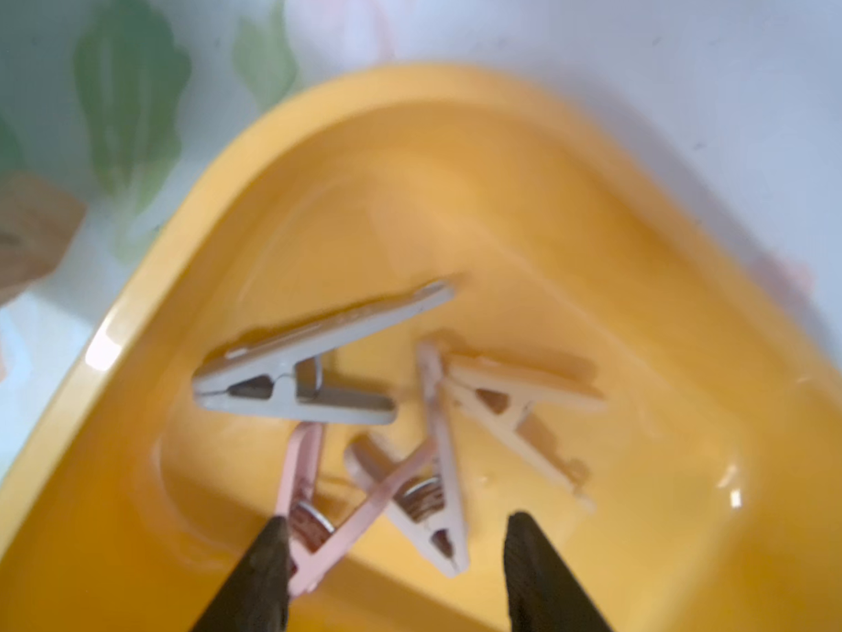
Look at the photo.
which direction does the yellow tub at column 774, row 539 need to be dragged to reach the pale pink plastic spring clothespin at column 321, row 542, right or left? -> left
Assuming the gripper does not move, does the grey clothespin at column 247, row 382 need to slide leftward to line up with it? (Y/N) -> N
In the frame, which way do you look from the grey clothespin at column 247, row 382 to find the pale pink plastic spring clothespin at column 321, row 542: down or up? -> down
